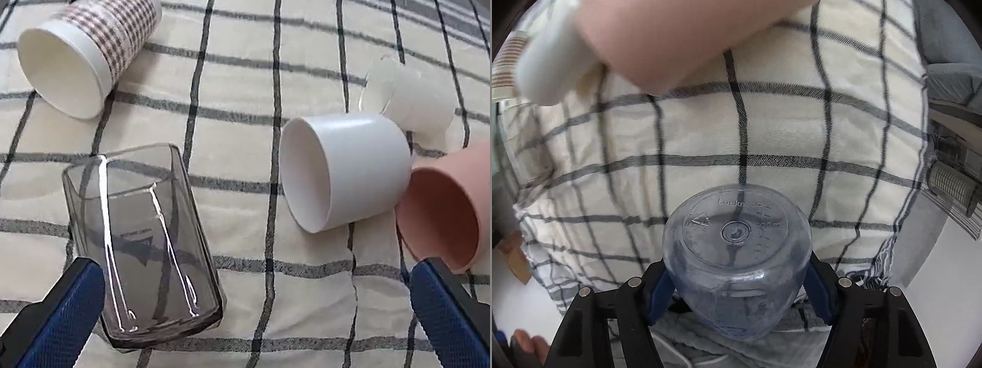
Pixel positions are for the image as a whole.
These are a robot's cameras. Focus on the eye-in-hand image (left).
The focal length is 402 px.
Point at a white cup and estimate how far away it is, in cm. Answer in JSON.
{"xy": [344, 169], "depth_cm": 20.9}
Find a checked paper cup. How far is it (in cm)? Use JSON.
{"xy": [91, 42], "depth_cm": 22.0}
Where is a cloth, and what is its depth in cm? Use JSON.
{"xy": [263, 360], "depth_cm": 21.0}
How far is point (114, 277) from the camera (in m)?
0.183
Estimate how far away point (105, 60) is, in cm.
22.9
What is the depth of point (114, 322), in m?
0.170
